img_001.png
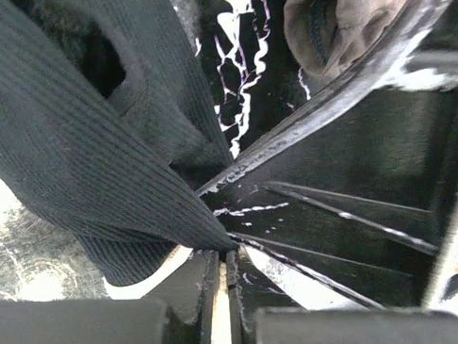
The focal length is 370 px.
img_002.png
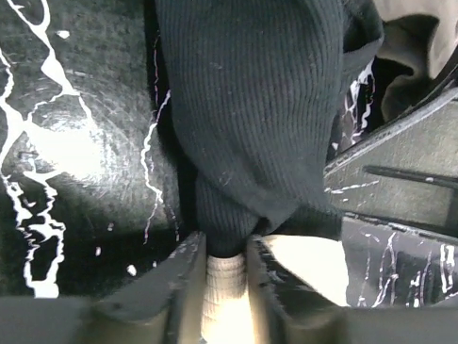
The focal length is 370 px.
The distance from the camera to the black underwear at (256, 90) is 12 cm.
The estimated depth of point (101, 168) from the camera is 13 cm.
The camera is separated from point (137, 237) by 14 cm.
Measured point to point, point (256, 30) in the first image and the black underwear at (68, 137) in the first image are 9 cm apart.
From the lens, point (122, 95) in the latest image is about 13 cm away.
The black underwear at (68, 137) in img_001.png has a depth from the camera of 12 cm.
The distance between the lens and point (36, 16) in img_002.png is 11 cm.
